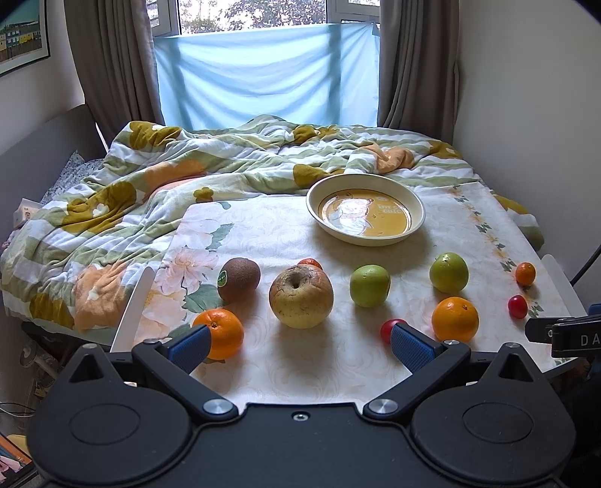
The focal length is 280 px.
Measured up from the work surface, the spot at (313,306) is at 4.8 cm.
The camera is 27.6 cm above the work surface.
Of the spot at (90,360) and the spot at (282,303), the spot at (282,303) is lower.
